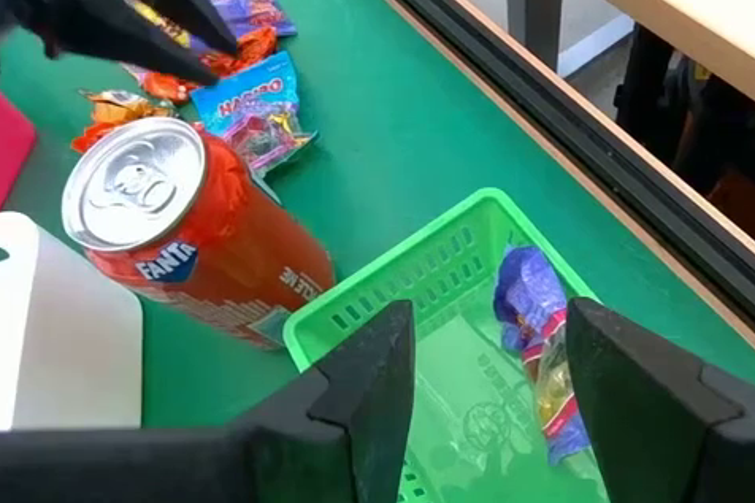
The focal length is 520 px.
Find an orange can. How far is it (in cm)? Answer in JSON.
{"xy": [183, 230], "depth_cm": 17.3}
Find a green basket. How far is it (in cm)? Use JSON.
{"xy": [479, 479], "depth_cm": 22.9}
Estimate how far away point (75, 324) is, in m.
0.24
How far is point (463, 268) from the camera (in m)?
0.25
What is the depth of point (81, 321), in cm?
24.1
